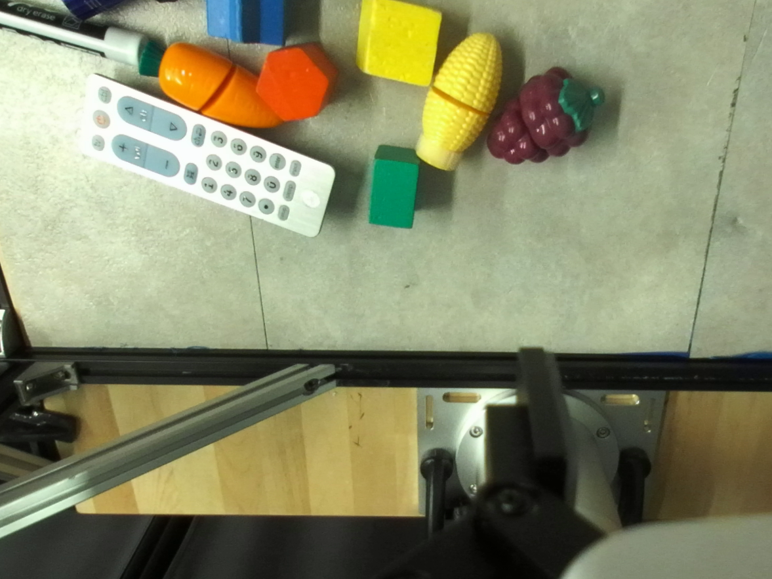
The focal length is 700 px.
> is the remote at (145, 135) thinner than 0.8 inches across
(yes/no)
no
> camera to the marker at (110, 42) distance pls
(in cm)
approximately 39.6 centimetres
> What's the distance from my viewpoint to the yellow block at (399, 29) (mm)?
approximately 383 millimetres
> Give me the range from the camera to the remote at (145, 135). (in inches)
approximately 16.4 inches
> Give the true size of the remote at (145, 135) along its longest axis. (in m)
approximately 0.149 metres
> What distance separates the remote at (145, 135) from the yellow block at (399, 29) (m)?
approximately 0.165 metres
